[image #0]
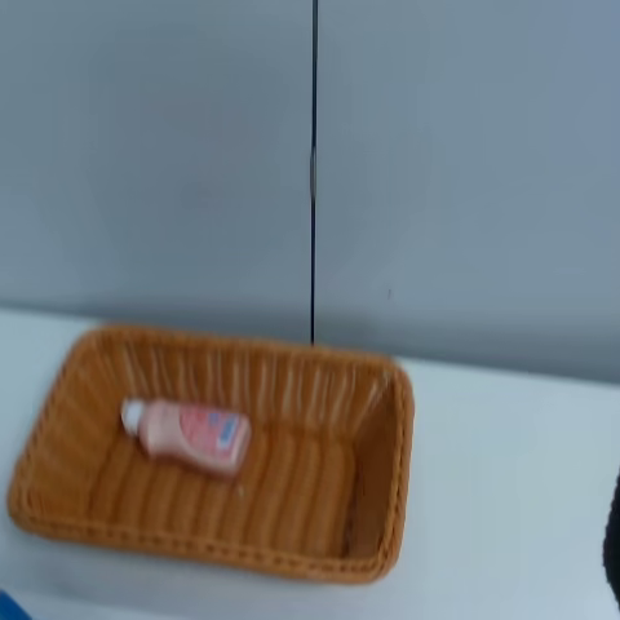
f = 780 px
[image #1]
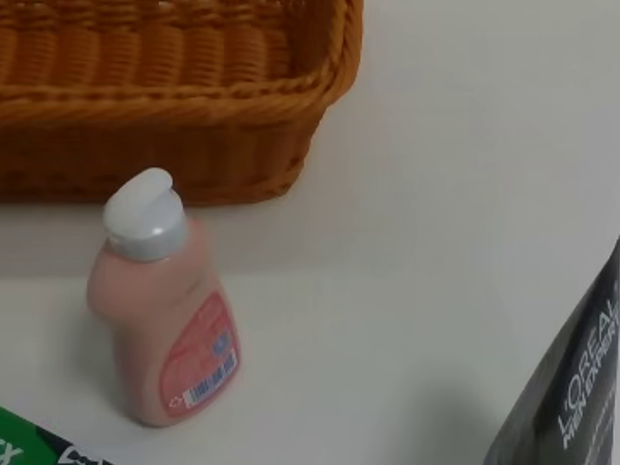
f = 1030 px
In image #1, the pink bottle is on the left.
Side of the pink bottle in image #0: left.
